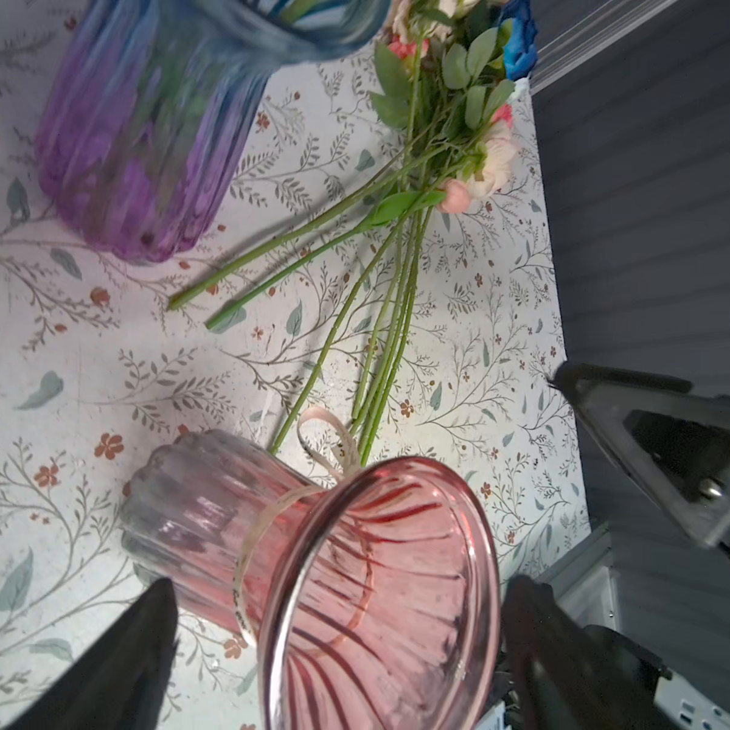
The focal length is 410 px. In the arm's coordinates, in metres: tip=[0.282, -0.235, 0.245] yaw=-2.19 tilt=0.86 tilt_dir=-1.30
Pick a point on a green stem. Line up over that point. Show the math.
Green stem: pixel (292, 414)
Going straight down, the gripper lands at: (300, 583)
Gap right in the image ≈ 0.117 m
Gap up in the image ≈ 0.054 m
Image right, in the arm's axes = (cos(yaw), sin(yaw)) = (cos(-2.19), sin(-2.19)) = (-0.580, -0.814)
Image up, in the arm's axes = (-sin(yaw), cos(yaw)) = (0.814, -0.580)
Move = gap right × image right + gap up × image up = 0.117 × (-0.580, -0.814) + 0.054 × (0.814, -0.580) = (-0.024, -0.127) m
Goal = tip + move = (0.282, -0.235) + (-0.024, -0.127) = (0.258, -0.362) m
Length of the move = √((-0.024)² + (-0.127)²) = 0.129 m
Lined up already (within 0.02 m)? 0.129 ≥ 0.02, so no
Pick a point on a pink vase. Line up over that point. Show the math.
Pink vase: pixel (369, 606)
Going straight down, the gripper lands at: (300, 583)
Gap right in the image ≈ 0.063 m
Gap up in the image ≈ -0.031 m
Image right, in the arm's axes = (cos(yaw), sin(yaw)) = (cos(-2.19), sin(-2.19)) = (-0.580, -0.814)
Image up, in the arm's axes = (-sin(yaw), cos(yaw)) = (0.814, -0.580)
Move = gap right × image right + gap up × image up = 0.063 × (-0.580, -0.814) + (-0.031) × (0.814, -0.580) = (-0.062, -0.033) m
Goal = tip + move = (0.282, -0.235) + (-0.062, -0.033) = (0.220, -0.268) m
Length of the move = √((-0.062)² + (-0.033)²) = 0.070 m
Lined up already (within 0.02 m)? 0.070 ≥ 0.02, so no
